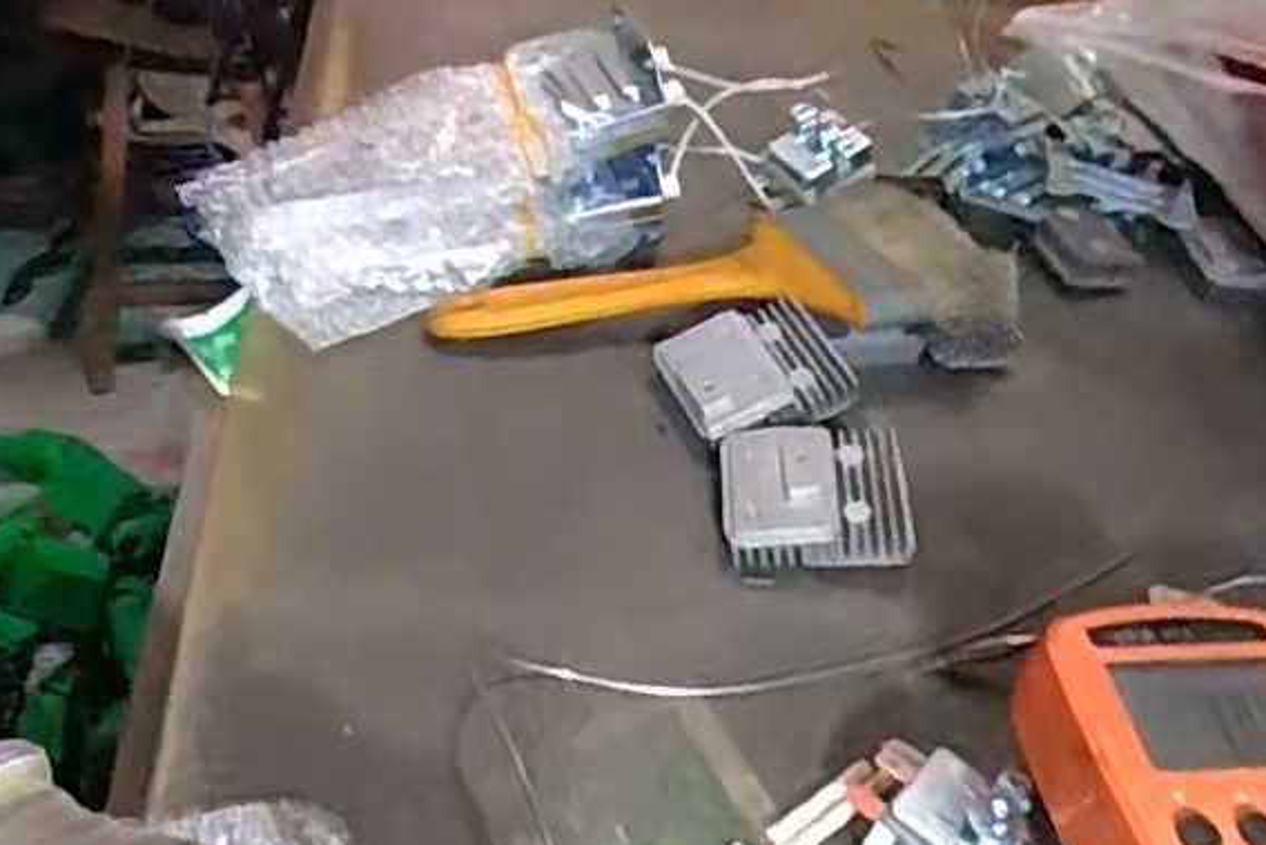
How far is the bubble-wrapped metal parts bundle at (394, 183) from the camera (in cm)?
46.0
